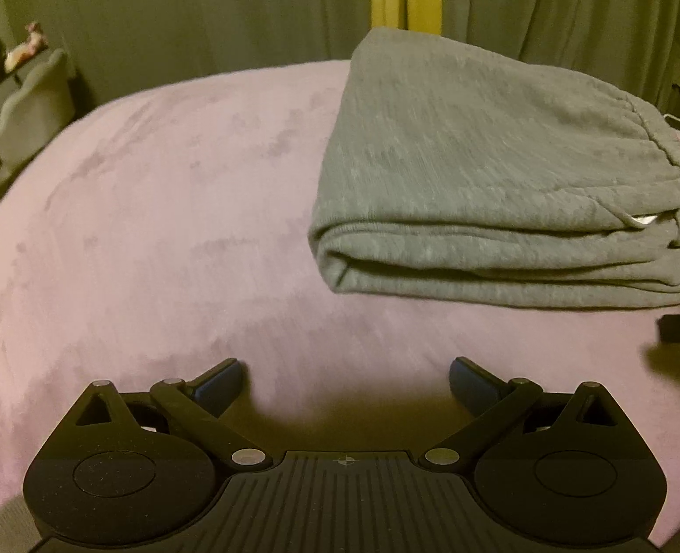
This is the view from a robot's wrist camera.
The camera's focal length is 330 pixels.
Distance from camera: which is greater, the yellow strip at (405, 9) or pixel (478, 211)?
The yellow strip at (405, 9).

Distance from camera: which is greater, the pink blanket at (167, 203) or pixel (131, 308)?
The pink blanket at (167, 203).

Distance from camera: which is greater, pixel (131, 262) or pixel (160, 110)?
Pixel (160, 110).

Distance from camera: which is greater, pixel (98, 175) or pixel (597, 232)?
Pixel (98, 175).

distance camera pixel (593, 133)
Roughly 0.175 m.

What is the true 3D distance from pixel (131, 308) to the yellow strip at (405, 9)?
Roughly 1.086 m.

